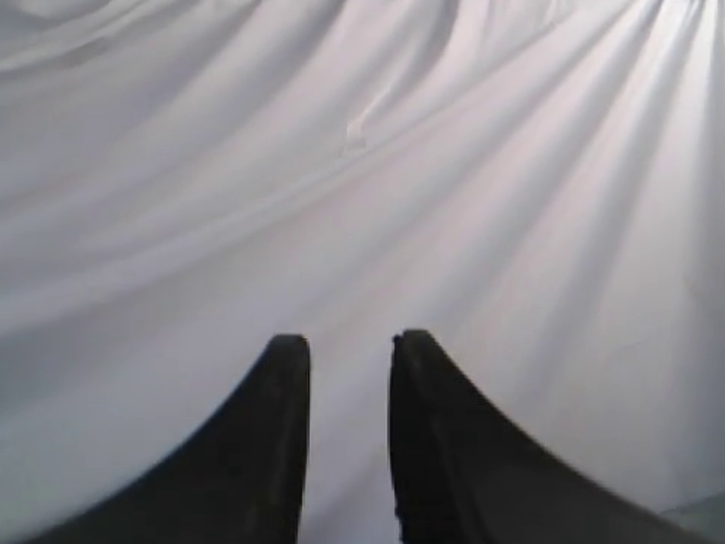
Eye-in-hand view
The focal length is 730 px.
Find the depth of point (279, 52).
In this image, the depth of point (279, 52) is roughly 100.4 centimeters.
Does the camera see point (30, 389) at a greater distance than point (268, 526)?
Yes.
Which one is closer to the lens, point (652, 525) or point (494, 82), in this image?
Looking at point (652, 525) and point (494, 82), what sits nearer the lens is point (652, 525).
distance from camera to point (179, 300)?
Seen from the camera, point (179, 300) lies at a depth of 100.5 centimeters.
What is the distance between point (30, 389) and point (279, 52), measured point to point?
The real-world distance between point (30, 389) and point (279, 52) is approximately 57.2 centimeters.
